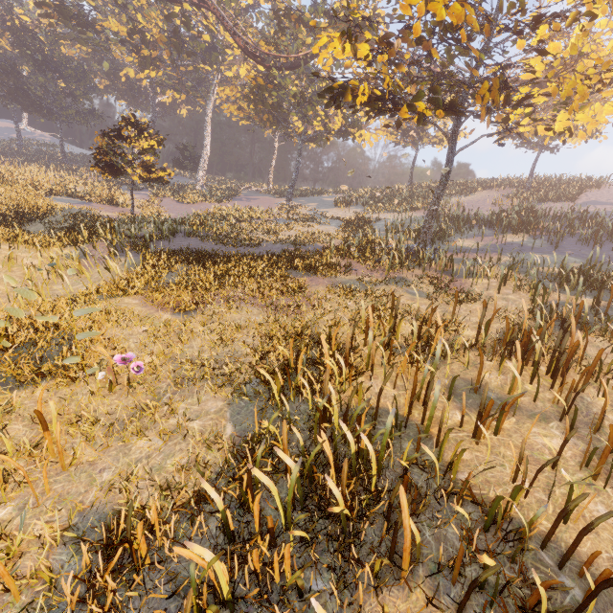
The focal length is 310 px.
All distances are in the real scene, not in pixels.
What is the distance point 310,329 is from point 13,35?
76.5 meters

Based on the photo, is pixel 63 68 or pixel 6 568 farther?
pixel 63 68

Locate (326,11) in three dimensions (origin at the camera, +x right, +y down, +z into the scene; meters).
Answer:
(1.76, -26.53, 27.52)

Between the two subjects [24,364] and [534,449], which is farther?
[24,364]

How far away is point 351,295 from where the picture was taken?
451 inches

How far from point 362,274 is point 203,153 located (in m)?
44.4

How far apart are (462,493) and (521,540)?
749 mm

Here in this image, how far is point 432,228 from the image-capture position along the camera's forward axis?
52.3ft

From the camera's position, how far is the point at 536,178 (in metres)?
34.8

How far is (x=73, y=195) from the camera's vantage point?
29.0 meters

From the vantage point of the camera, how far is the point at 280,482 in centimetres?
461

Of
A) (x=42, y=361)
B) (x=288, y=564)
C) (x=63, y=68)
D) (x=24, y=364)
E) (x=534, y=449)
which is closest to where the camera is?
(x=288, y=564)

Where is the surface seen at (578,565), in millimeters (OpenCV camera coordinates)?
(3165, 3020, 3572)

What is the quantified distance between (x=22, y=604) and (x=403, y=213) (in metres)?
31.3

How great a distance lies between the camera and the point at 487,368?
7.28 metres

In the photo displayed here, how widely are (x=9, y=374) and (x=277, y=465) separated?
5.96 m

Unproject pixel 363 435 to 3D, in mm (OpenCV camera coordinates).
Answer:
(800, 1808, 4301)

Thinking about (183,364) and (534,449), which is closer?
(534,449)

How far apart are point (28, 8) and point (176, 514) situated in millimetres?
129792

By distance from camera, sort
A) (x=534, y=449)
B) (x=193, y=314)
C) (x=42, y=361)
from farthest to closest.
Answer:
(x=193, y=314) → (x=42, y=361) → (x=534, y=449)

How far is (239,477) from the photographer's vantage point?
441 centimetres

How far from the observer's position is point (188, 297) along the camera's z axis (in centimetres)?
1118

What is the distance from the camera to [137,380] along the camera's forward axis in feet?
23.1
